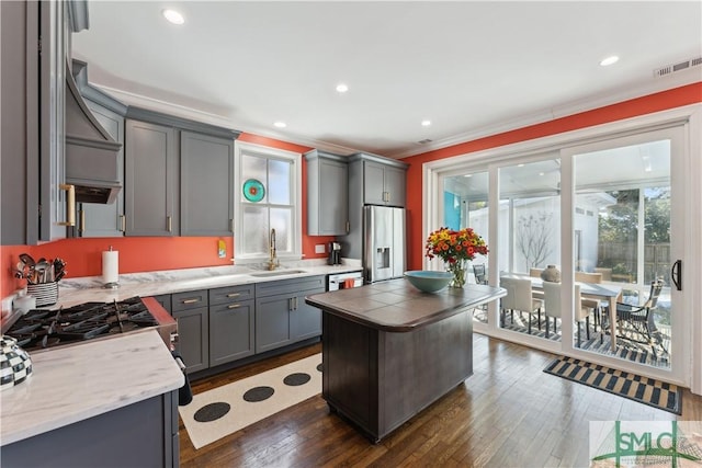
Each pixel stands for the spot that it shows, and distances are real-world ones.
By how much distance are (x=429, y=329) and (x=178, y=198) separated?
2.66m

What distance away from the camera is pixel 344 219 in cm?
439

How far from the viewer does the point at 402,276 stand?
4.50m

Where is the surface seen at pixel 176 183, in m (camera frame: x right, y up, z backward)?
(-1.74, 0.50, -2.88)

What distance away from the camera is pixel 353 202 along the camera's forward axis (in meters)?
4.30

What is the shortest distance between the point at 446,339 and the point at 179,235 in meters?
2.71

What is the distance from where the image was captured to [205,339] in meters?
2.72

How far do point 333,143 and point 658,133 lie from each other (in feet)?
11.7

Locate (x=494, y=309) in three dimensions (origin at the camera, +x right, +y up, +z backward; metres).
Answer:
(1.90, -1.00, -3.85)

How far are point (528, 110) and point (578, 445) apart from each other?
3088 mm

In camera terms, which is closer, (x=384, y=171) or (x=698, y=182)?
(x=698, y=182)

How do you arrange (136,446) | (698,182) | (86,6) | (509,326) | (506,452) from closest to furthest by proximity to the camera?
(136,446) < (86,6) < (506,452) < (698,182) < (509,326)

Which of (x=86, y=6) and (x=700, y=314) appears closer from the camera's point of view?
(x=86, y=6)

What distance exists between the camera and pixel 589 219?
3135 mm

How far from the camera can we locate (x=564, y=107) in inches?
122

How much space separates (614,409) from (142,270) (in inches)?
171

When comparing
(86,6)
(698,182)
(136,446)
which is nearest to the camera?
(136,446)

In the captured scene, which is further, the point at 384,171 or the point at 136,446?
the point at 384,171

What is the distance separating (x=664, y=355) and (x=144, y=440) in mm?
4043

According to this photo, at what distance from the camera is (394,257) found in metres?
4.42

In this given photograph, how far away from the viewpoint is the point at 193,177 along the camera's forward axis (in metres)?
2.99

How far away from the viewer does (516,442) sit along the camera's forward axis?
1936 mm

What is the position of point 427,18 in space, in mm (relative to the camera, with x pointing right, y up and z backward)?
(481, 1363, -1827)
